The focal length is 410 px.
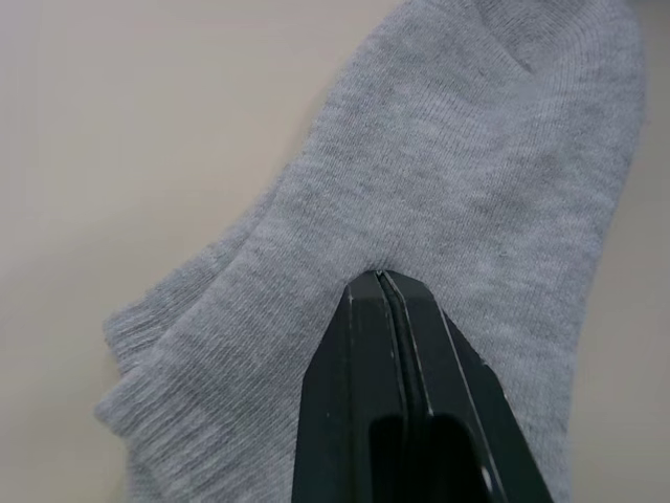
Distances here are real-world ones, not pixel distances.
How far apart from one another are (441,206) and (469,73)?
0.04 meters

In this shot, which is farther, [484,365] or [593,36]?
[593,36]

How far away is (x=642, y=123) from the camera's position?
112 mm

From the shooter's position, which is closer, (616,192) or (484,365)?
(484,365)

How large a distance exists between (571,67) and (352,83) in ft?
0.20

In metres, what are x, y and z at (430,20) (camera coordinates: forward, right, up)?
(0.116, 0.027, 0.065)

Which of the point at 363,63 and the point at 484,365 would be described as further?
the point at 363,63

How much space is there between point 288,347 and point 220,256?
0.03 metres

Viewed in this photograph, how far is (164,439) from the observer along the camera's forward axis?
0.246 ft

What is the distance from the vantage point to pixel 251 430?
0.08 metres

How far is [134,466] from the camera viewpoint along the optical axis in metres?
0.07

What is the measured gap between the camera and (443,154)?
0.11 m

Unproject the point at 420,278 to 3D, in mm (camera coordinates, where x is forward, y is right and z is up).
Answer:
(95, 19, -6)

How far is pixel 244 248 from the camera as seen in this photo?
0.09 metres

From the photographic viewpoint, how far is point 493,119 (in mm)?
111

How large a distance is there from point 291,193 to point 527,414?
0.07 metres

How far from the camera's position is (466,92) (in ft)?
0.38

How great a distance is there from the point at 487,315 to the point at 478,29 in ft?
0.28

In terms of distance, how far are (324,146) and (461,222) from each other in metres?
0.04

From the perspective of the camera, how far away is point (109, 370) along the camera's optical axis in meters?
0.09

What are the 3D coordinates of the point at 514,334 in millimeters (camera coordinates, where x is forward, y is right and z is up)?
(90, 39, -18)
